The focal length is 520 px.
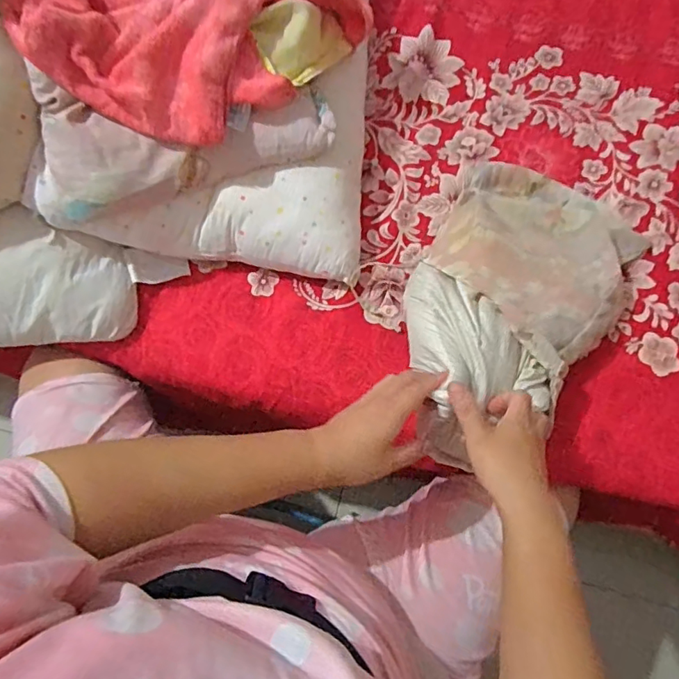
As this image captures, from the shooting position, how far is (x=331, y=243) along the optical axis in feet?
2.083

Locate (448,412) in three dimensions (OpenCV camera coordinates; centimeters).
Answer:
(10.5, 7.0, 49.7)

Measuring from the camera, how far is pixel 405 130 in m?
0.746

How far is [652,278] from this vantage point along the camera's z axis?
2.190 feet

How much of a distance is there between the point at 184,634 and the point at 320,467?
176mm

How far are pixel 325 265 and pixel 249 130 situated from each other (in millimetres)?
178

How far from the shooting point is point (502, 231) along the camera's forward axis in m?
0.601

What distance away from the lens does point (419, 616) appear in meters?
0.514

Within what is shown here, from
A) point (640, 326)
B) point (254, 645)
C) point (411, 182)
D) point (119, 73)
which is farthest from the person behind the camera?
point (411, 182)

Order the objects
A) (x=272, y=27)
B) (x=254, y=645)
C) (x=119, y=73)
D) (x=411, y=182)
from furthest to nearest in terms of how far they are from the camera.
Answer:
(x=411, y=182) > (x=272, y=27) > (x=119, y=73) > (x=254, y=645)

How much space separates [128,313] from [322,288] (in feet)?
0.804

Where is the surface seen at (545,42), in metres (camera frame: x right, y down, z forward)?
(0.313, -0.451, 0.792)

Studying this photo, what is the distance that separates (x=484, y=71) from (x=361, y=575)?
713 millimetres

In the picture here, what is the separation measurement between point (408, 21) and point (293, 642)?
825 millimetres

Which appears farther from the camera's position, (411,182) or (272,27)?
(411,182)

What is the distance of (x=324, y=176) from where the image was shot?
0.624m

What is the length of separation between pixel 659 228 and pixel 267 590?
25.96 inches

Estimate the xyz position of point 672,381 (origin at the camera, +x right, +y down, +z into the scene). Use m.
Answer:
(0.408, 0.052, 0.636)

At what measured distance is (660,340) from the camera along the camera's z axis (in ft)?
2.136

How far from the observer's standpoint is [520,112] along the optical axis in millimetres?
756

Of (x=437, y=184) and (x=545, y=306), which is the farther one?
(x=437, y=184)

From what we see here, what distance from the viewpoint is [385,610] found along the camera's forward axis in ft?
1.618

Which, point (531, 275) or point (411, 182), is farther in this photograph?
point (411, 182)
